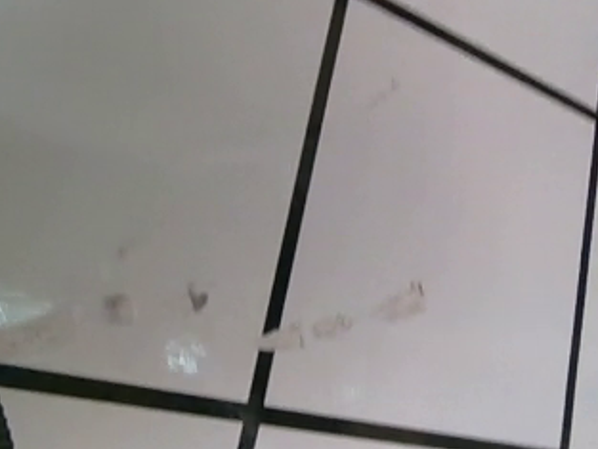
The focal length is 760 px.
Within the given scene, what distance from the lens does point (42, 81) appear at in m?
0.139

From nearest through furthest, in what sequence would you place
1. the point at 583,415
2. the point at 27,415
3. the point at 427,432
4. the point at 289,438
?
the point at 27,415 → the point at 289,438 → the point at 427,432 → the point at 583,415

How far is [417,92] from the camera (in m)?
0.188

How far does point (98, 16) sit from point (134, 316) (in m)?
0.058

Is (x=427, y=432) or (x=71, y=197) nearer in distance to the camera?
(x=71, y=197)

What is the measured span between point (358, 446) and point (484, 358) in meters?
0.043

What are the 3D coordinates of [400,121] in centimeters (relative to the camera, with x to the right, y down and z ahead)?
(2.5, -2.6, 18.4)

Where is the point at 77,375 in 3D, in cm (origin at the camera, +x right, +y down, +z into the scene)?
(-4.0, 2.7, 14.2)

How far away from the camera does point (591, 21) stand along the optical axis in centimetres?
22.7

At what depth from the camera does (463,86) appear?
19.6 cm

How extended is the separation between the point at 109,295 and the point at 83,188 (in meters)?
0.021

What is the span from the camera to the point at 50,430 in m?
0.139

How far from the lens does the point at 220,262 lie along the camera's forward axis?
158 mm

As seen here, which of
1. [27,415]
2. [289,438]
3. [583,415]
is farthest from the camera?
[583,415]

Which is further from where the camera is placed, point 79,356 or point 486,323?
point 486,323

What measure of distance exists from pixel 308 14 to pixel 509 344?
101 mm

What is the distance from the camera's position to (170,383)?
15.1cm

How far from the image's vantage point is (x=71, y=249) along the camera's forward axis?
14.1cm

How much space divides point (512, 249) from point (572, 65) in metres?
0.062

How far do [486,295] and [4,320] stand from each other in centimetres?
11.8

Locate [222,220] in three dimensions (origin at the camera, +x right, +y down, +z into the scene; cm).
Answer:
(-1.6, -0.1, 15.8)

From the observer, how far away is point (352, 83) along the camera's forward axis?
0.580 feet
